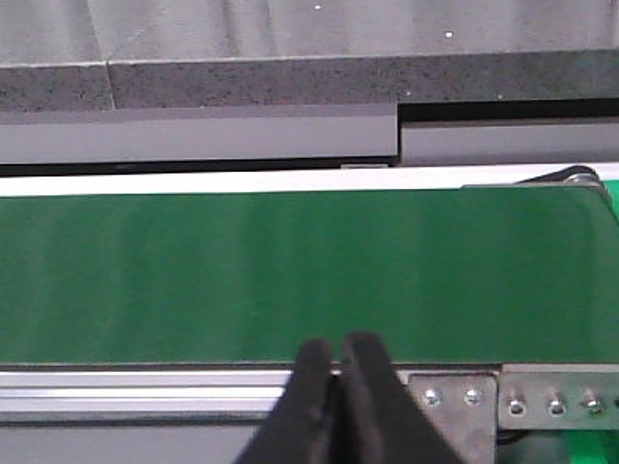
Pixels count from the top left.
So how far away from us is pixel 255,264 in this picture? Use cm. Roughly 37.2 centimetres
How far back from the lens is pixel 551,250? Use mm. Roughly 366 millimetres
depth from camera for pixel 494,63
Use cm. Roughly 56.4 centimetres
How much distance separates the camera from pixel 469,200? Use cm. Roughly 41.4 centimetres
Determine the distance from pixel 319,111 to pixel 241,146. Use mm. Roughly 72 millimetres
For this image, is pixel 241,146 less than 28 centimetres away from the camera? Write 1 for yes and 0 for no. 0
